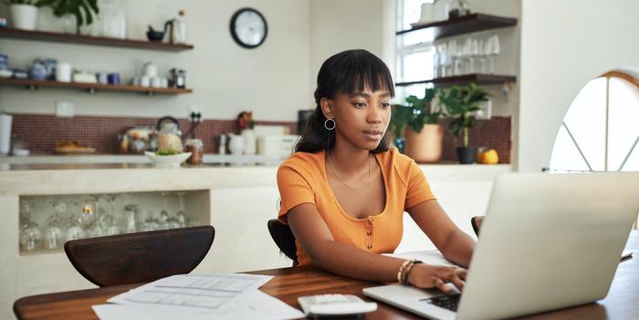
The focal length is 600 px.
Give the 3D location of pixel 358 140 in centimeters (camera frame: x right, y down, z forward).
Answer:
(10, -5, 158)

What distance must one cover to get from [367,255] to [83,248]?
0.70 m

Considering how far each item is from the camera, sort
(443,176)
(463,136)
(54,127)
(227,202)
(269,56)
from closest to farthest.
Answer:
(227,202) → (443,176) → (463,136) → (54,127) → (269,56)

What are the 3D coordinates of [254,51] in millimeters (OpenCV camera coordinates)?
(-675, -1119, 6223)

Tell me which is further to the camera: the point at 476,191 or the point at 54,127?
the point at 54,127

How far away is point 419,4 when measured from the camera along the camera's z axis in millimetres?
5230

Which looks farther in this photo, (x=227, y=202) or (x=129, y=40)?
(x=129, y=40)

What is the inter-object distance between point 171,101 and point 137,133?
23.0 inches

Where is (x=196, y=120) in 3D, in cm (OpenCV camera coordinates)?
(-120, -39, 588)

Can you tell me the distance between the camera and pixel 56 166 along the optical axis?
2.79 metres

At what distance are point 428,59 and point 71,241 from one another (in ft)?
13.3

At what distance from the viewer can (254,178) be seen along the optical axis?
303 cm

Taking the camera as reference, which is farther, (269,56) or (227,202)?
(269,56)

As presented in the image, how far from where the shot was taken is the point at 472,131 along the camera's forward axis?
421 centimetres

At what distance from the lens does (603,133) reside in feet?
13.5

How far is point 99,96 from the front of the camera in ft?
18.0

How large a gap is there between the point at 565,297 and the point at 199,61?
207 inches

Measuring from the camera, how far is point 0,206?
2.45m

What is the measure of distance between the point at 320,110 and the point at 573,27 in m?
2.94

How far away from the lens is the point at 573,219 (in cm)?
95

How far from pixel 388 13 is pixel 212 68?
1853mm

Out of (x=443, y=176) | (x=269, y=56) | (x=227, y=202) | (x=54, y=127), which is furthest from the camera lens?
(x=269, y=56)

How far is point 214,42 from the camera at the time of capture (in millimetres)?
6000
